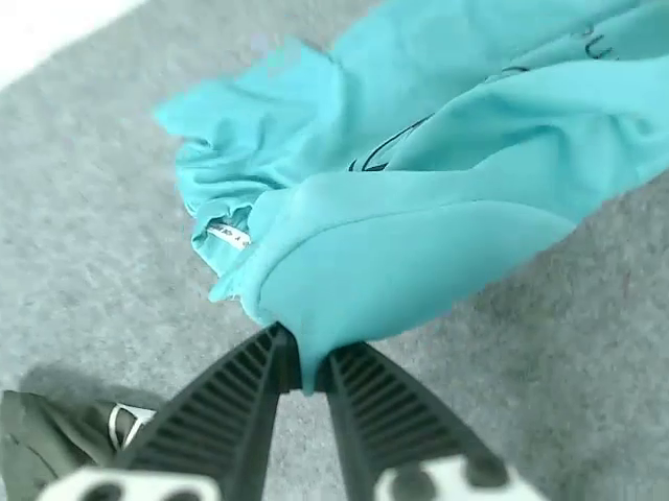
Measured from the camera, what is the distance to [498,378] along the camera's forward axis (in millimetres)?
287

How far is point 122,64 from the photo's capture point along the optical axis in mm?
365

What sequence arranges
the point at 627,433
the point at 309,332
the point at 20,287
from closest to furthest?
the point at 309,332, the point at 627,433, the point at 20,287

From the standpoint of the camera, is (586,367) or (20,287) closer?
(586,367)

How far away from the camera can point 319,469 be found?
29.9 cm

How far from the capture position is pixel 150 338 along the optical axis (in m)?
0.332

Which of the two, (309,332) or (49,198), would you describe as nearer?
(309,332)

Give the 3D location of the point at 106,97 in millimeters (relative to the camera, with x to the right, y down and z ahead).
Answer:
(-174, -119, 364)

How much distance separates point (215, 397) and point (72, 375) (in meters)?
0.298

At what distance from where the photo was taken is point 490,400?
0.939 ft

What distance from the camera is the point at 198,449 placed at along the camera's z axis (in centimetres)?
8.4

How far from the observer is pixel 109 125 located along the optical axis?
1.183ft

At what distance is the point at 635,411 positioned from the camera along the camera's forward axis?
27.1 cm

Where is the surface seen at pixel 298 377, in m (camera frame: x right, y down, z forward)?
(-0.009, 0.033, 0.125)

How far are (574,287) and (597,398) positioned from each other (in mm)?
65

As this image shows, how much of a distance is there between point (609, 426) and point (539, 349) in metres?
0.056

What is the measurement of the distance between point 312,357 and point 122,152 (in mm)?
293

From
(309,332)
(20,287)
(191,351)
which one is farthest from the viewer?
(20,287)

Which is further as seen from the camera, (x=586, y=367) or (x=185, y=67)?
(x=185, y=67)

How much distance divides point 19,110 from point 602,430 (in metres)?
0.473

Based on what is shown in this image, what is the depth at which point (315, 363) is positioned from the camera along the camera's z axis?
12.7 cm

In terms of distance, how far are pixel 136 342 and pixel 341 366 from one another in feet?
0.866

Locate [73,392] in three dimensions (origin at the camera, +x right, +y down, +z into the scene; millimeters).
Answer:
(-185, 101, 339)
